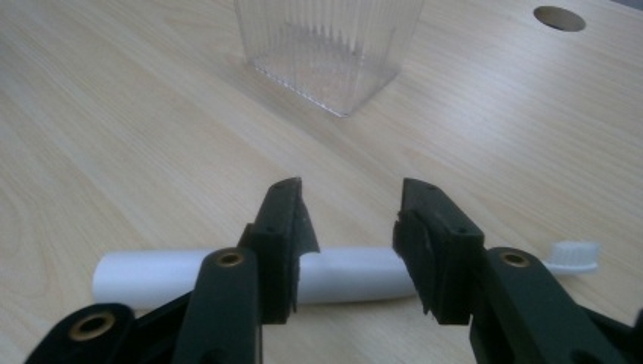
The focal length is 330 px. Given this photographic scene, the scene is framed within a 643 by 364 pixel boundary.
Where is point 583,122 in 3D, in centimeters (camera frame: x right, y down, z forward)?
(19.3, -4.4, 24.1)

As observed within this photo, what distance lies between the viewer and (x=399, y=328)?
152mm

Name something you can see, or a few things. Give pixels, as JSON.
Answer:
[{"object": "white tube", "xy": [188, 278]}, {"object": "clear box", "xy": [326, 53]}]

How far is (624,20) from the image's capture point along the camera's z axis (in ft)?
1.09

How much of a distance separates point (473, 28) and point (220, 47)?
0.765ft

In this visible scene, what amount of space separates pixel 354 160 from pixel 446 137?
0.07 m

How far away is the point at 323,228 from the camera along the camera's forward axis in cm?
18.0

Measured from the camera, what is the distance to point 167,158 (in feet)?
0.66

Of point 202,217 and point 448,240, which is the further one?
point 202,217

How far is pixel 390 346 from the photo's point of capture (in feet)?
0.48

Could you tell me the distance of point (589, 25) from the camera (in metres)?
0.32

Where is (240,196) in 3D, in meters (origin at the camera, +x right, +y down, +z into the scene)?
(-0.046, 0.008, 0.189)

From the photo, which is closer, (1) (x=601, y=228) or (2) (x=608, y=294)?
(2) (x=608, y=294)

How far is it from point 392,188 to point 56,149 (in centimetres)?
20.7

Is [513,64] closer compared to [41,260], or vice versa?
[41,260]

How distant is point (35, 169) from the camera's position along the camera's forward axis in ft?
0.63

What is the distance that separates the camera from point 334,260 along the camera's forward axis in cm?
14.8

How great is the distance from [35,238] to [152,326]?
0.16m
